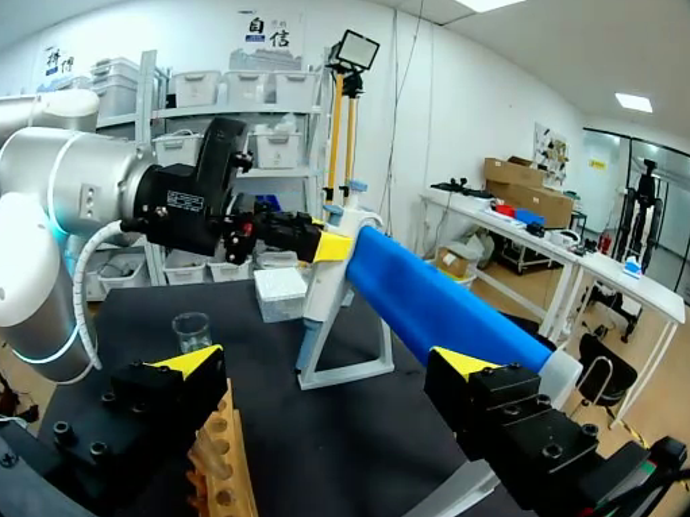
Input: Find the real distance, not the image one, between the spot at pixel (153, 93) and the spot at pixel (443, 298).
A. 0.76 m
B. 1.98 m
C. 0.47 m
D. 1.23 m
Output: B.
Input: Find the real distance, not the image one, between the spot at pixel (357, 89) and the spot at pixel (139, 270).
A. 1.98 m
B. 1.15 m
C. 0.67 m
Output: A.
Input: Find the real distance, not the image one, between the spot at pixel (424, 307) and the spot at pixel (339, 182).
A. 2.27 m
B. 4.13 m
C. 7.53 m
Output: A.
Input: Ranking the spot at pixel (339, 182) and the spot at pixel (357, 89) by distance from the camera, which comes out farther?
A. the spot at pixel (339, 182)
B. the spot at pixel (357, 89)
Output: A.
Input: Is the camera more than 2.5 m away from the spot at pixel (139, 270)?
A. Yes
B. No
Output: B.
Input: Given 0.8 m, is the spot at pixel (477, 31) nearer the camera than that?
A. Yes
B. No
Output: B.
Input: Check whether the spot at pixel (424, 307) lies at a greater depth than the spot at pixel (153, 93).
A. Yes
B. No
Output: B.
